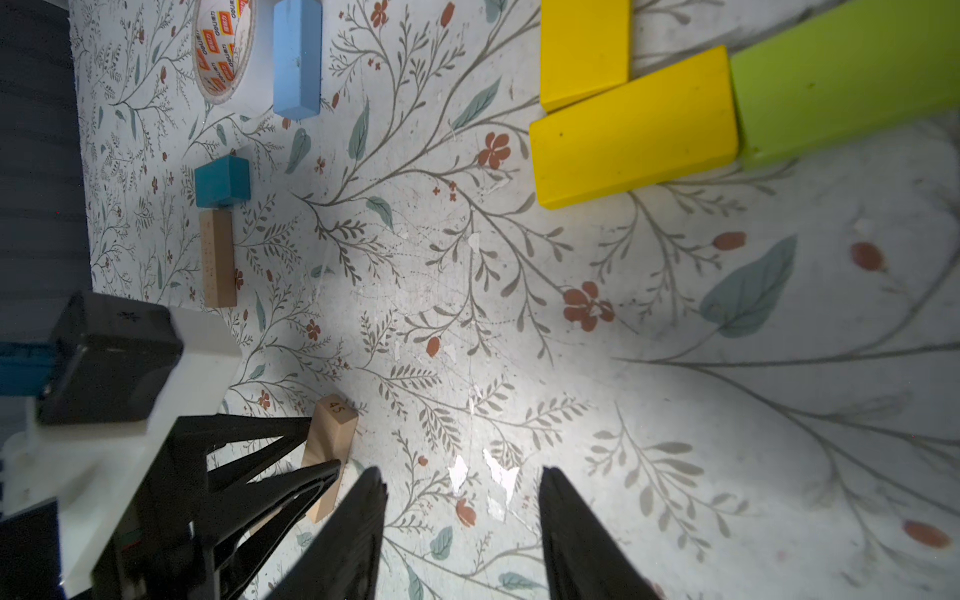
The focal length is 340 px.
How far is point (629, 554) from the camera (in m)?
0.135
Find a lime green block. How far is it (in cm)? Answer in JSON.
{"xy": [858, 71], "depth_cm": 8.7}
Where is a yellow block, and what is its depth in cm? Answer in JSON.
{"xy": [655, 132], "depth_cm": 10.9}
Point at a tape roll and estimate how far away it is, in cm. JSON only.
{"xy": [231, 23], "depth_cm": 26.1}
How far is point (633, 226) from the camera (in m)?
0.128
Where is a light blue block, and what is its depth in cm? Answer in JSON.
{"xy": [291, 28], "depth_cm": 20.3}
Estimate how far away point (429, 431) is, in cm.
18.6
